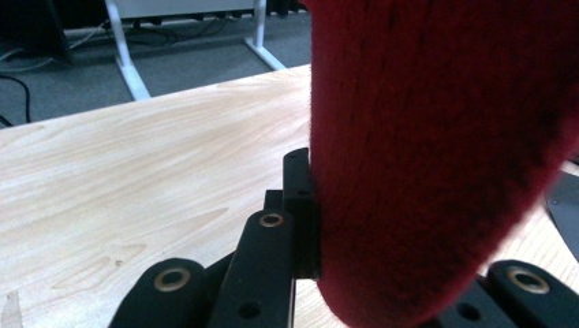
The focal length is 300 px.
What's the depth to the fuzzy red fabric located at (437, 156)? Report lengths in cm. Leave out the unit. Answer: 4.6
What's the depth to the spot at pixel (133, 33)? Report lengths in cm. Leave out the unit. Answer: 175.8
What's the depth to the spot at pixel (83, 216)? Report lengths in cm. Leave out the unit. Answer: 24.3
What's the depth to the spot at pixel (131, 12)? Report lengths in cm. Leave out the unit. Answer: 136.3
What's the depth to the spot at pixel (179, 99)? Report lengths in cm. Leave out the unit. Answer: 37.4
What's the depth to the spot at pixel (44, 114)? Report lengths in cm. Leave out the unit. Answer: 120.0
